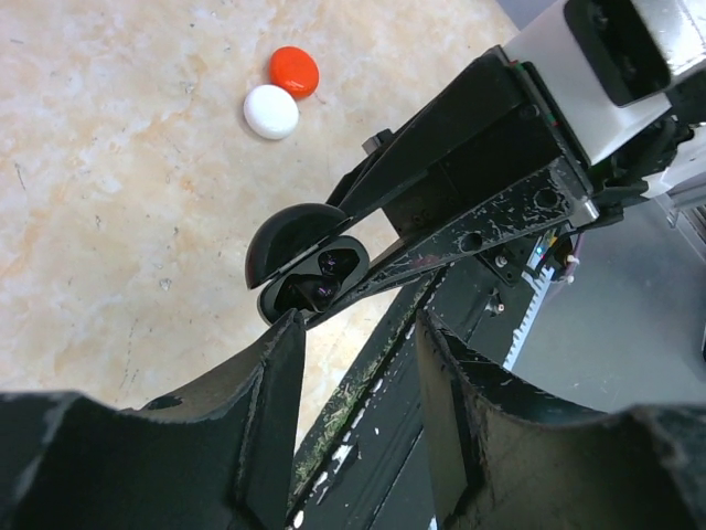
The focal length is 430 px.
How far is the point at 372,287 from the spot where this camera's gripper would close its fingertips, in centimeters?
3.3

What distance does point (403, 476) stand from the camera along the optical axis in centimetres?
38.4

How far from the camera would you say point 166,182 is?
0.343 m

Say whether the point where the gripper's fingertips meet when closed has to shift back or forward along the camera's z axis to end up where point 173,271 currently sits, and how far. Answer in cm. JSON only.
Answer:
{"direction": "forward", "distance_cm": 18.3}

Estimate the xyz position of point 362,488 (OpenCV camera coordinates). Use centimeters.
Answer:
(0.3, 19.0, 36.6)

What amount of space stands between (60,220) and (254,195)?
144 mm

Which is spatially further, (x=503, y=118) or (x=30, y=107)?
(x=30, y=107)

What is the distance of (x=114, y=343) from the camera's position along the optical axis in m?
0.303

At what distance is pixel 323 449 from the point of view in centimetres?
36.3

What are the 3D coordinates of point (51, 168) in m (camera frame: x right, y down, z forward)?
(-0.221, -0.070, 0.306)

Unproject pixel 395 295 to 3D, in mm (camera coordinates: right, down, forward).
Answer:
(36, 29, 425)

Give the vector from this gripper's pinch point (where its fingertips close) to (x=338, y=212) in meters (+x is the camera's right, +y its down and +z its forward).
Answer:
(-0.009, -0.039, 0.015)

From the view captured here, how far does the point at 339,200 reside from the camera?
21.7 centimetres

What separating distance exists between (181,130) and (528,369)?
43.0cm

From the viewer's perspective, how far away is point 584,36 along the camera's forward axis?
0.145 m

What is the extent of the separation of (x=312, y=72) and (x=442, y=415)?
0.383m

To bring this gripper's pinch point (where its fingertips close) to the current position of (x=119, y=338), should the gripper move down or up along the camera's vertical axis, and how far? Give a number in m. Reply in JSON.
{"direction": "down", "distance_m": 0.033}

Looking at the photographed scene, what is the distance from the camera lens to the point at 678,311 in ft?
2.154

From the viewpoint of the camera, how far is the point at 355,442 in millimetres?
374

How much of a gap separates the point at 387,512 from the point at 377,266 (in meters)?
0.284

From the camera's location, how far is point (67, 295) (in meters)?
0.296

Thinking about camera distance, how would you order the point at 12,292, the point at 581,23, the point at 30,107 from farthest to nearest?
the point at 30,107 → the point at 12,292 → the point at 581,23

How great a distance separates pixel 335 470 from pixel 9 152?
34.2cm

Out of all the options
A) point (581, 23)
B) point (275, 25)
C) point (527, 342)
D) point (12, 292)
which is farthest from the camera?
point (527, 342)

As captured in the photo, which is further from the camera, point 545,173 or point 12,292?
point 12,292

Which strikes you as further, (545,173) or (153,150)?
(153,150)

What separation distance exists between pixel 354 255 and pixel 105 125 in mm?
270
